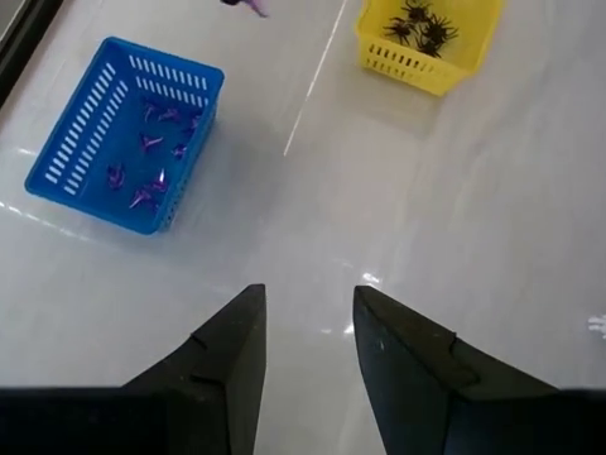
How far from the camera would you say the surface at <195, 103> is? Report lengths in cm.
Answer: It's 38.6 centimeters away.
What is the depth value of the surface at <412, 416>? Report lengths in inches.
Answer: I'd estimate 2.9 inches.
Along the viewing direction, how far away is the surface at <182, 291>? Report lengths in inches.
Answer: That's 13.7 inches.
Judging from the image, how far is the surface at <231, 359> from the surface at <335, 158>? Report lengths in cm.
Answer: I get 33.7 centimeters.
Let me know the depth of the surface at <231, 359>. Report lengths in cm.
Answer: Around 6.5 centimeters.
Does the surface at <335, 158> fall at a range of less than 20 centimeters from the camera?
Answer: No
